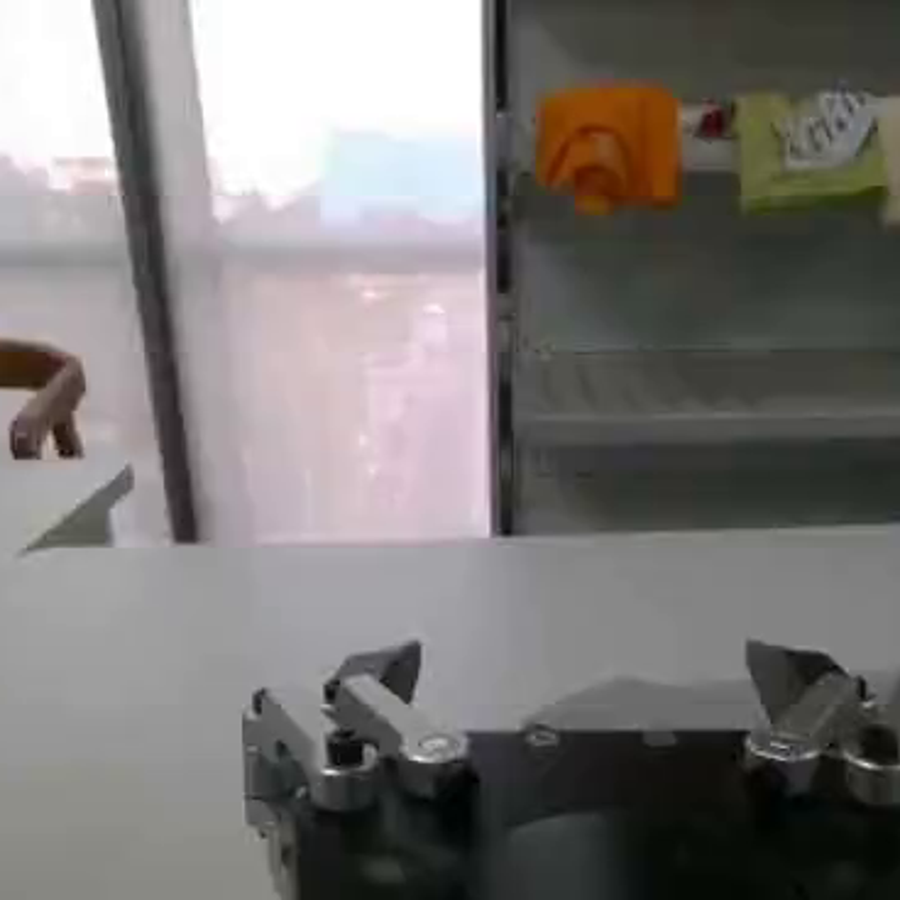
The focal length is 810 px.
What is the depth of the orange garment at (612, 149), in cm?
103.8
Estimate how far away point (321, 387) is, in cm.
170.7
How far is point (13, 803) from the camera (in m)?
0.340
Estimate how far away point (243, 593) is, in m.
0.518
